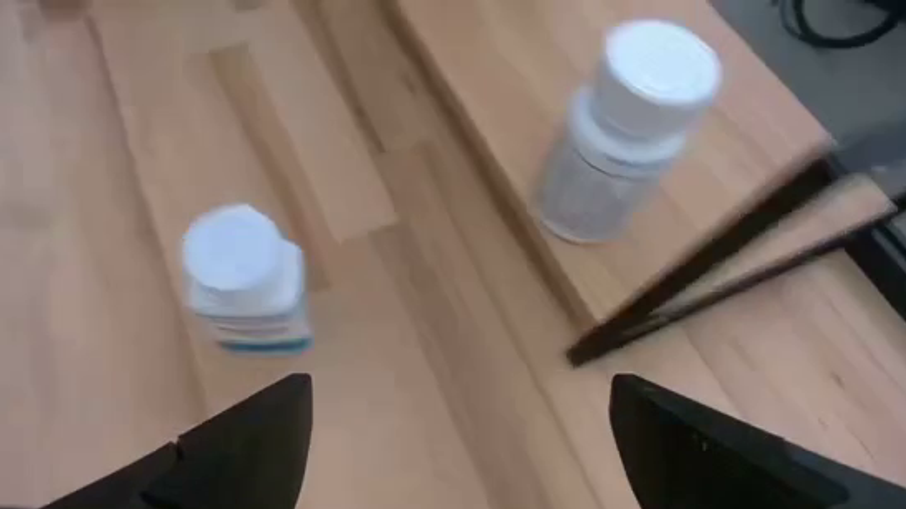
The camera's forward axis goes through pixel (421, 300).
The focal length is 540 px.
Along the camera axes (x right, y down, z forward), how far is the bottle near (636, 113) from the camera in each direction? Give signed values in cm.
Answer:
(8.3, -7.1, 20.2)
